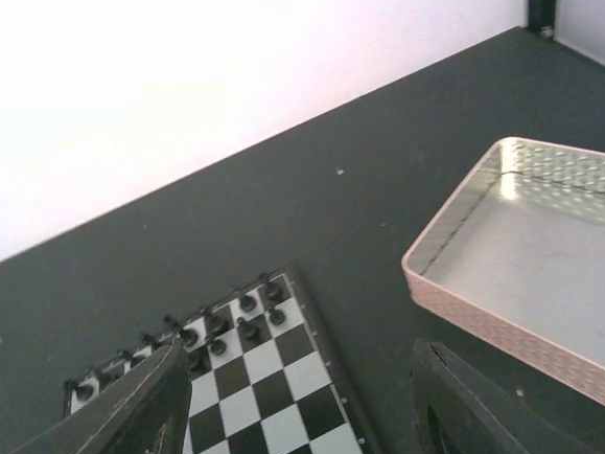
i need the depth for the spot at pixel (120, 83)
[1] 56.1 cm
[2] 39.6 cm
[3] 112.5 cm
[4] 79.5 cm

[1]

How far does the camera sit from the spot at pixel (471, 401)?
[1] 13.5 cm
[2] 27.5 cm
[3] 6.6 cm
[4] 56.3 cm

[3]

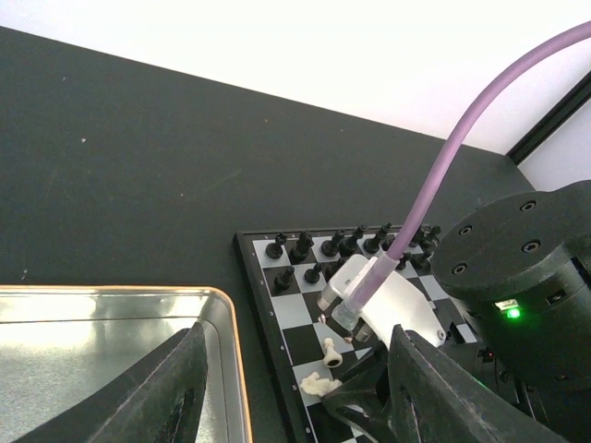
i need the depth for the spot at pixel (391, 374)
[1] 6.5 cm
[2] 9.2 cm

[2]

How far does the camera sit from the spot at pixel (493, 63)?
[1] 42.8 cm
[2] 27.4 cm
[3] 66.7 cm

[3]

